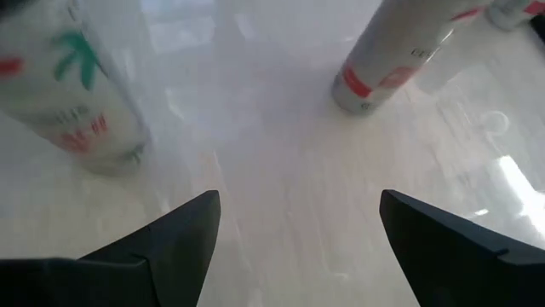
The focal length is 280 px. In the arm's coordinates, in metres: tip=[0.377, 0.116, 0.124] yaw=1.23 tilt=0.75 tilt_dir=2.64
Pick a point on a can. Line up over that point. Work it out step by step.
Can: at (61, 97)
Spot straight below the gripper: (267, 233)
Gap right in the image ≈ -0.106 m
Gap up in the image ≈ 0.045 m
Image right, in the arm's axes = (cos(yaw), sin(yaw)) = (cos(1.23), sin(1.23)) = (0.334, 0.942)
Image up, in the arm's axes = (-sin(yaw), cos(yaw)) = (-0.942, 0.334)
Move = gap right * image right + gap up * image up = -0.106 * (0.334, 0.942) + 0.045 * (-0.942, 0.334) = (-0.078, -0.085) m
Target = tip + move = (0.377, 0.116) + (-0.078, -0.085) = (0.299, 0.031) m
Distance to move = sqrt((-0.078)^2 + (-0.085)^2) = 0.115 m
Lined up before the move (within 0.02 m)? 0.115 >= 0.02, so no
